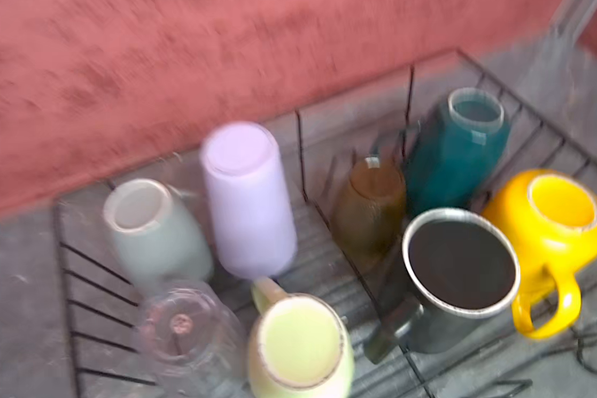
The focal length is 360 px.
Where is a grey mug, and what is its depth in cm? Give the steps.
Pixel: (150, 236)
Edges: (114, 252), (196, 218)
Apparent size = √((196 − 114)² + (252 − 218)²) = 89 px
Real size ≈ 7.1 cm
Distance = focal length × real size / apparent size = 360 × 7.1 / 89 = 28.7 cm
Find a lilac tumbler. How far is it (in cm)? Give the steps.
Pixel: (247, 203)
Edges: (208, 208), (288, 192)
Apparent size = √((288 − 208)² + (208 − 192)²) = 82 px
Real size ≈ 6.9 cm
Distance = focal length × real size / apparent size = 360 × 6.9 / 82 = 30.3 cm
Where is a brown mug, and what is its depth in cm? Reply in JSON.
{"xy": [370, 203], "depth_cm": 31.7}
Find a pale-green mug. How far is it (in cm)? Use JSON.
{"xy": [297, 370], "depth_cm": 22.0}
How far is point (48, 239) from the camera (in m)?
0.436
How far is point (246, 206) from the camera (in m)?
0.288
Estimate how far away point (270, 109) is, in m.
0.534
